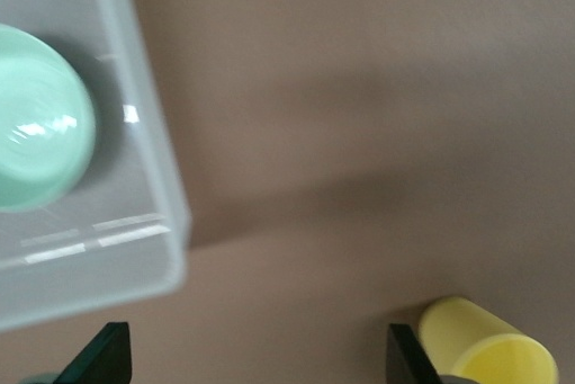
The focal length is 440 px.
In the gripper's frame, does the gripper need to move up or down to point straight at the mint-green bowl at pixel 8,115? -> up
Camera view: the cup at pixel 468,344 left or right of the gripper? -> right
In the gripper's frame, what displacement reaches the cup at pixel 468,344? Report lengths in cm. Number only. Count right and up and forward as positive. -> (13.8, -6.1, 13.5)
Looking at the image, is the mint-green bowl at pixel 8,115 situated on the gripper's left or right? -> left
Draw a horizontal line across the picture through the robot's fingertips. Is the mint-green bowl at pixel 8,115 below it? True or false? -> False
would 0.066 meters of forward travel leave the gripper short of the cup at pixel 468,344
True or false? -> True
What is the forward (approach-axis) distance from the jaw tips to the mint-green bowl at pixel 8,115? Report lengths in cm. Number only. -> 16.8
